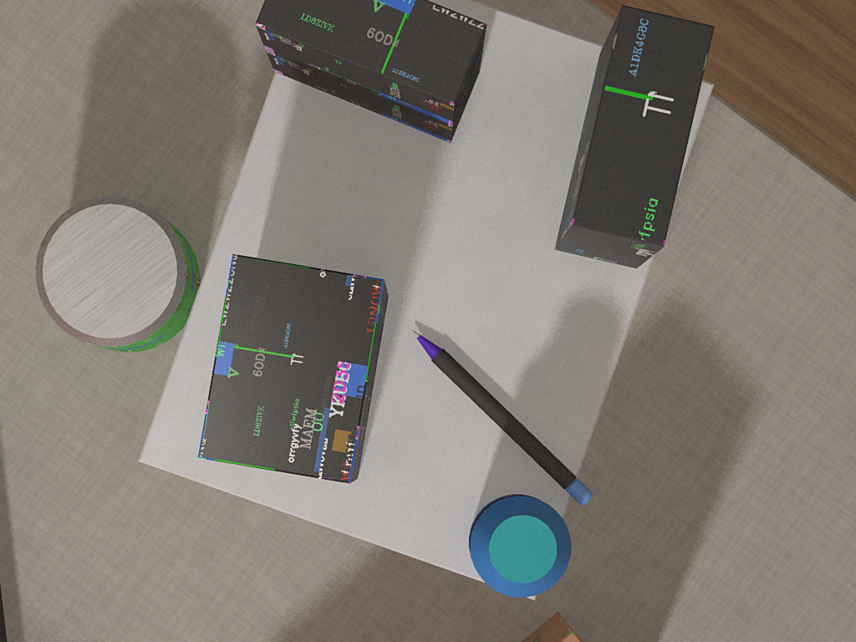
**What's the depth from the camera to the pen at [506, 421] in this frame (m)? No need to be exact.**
It's roughly 1.5 metres from the lens.

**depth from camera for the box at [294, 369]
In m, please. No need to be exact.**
Depth: 1.3 metres.

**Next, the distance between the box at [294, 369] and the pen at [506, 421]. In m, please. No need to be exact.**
approx 0.2 metres

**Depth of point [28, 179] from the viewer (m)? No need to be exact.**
That's 1.7 metres.

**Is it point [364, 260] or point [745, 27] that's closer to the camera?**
Looks like point [364, 260].

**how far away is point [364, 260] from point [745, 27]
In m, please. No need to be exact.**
1.0 metres

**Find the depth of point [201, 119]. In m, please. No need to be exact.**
It's about 1.7 metres away.

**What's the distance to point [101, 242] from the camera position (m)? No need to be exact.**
Somewhere near 1.6 metres.

